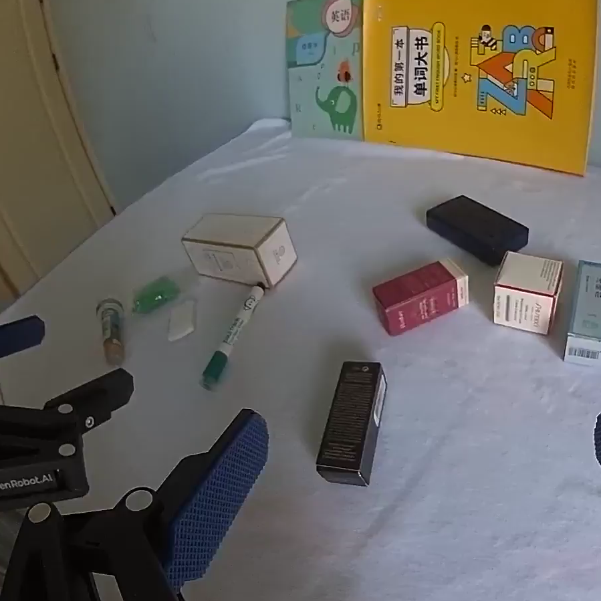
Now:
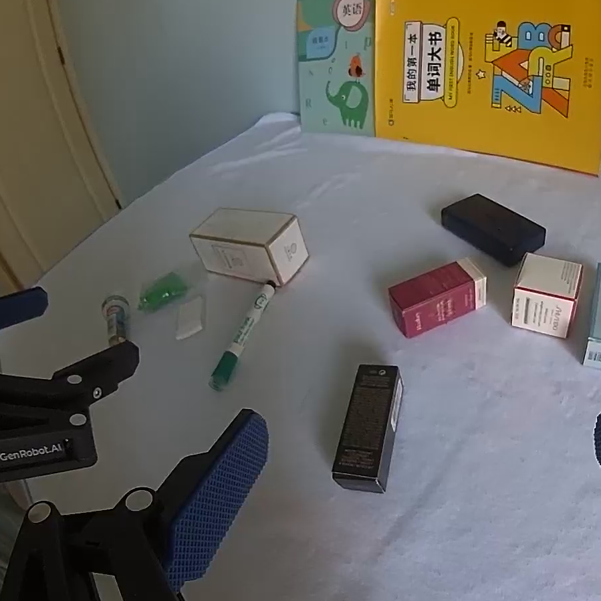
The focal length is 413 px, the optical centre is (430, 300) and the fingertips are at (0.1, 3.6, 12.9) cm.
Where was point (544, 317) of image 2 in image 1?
[525, 314]
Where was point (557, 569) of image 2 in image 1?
[537, 562]
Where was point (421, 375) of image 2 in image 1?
[404, 372]
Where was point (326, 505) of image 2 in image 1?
[310, 499]
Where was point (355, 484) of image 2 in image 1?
[339, 477]
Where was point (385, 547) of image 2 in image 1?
[367, 539]
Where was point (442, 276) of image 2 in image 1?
[424, 275]
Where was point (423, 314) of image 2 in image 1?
[406, 313]
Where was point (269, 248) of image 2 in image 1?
[258, 251]
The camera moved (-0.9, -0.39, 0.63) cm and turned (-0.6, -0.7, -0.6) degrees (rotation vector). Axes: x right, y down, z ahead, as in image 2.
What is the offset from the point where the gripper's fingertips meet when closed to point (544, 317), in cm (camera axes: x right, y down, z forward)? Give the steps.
In image 1: (525, 314)
Lens distortion: too large to triangulate
Estimated depth: about 27.8 cm
Right of the camera: about 7.9 cm
Down from the camera: about 1.2 cm
Offset = (right, down, depth) - fingertips = (7.9, 1.2, 27.8) - (0.1, 3.6, 12.9) = (7.8, -2.4, 14.9) cm
Between the fingers? no
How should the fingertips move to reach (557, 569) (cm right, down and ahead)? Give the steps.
In image 1: (537, 562)
Lens distortion: too large to triangulate
Estimated depth: about 17.2 cm
Right of the camera: about 6.6 cm
Down from the camera: about 13.9 cm
Offset = (right, down, depth) - fingertips = (6.6, 13.9, 17.2) - (0.1, 3.6, 12.9) = (6.5, 10.3, 4.3) cm
Between the fingers? no
